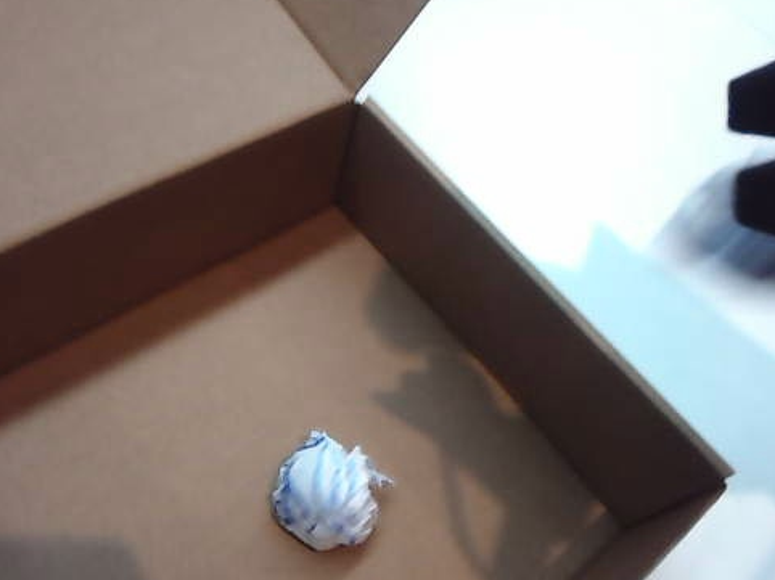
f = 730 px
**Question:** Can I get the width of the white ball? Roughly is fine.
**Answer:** 0.04 m

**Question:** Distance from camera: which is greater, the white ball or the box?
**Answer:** The box

